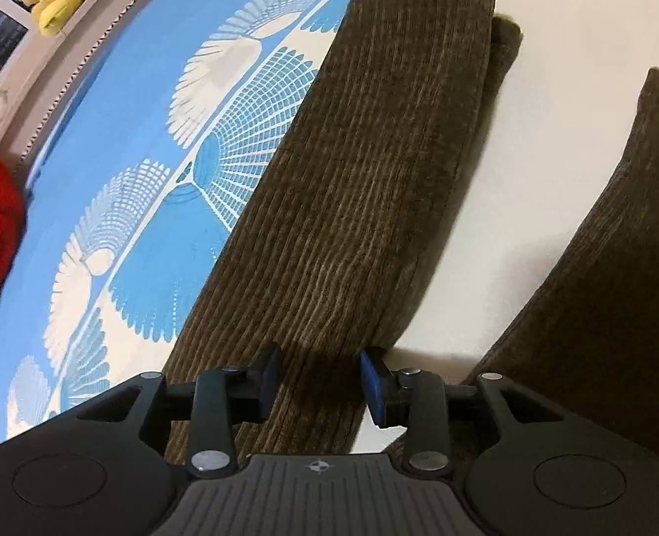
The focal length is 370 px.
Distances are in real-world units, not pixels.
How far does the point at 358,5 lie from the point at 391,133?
8.1 centimetres

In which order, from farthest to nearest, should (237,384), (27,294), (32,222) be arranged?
1. (32,222)
2. (27,294)
3. (237,384)

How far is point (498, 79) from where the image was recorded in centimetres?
17.6

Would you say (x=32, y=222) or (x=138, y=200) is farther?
(x=32, y=222)

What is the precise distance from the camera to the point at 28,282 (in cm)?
46.6

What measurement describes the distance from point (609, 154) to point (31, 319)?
0.658 m

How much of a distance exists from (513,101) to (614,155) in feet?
0.207

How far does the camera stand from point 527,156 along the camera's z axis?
6.21 inches

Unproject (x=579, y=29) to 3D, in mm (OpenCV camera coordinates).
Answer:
(159, -150, 157)

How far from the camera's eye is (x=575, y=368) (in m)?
0.115

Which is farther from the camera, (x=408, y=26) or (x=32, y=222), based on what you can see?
(x=32, y=222)

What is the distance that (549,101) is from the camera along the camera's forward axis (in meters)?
0.158

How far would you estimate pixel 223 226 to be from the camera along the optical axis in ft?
0.815

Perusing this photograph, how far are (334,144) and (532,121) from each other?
10.6cm

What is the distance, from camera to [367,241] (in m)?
0.143

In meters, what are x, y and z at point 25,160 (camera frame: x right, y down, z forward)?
(-0.917, -0.327, 0.805)

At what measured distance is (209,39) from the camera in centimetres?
37.9

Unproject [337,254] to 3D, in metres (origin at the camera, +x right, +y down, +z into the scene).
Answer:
(0.003, -0.005, 0.145)

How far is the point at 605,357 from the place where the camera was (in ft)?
0.359

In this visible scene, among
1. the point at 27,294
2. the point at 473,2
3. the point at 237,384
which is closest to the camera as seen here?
the point at 237,384

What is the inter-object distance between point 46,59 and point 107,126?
70.6 cm

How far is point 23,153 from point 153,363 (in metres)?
1.112

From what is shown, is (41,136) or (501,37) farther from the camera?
(41,136)
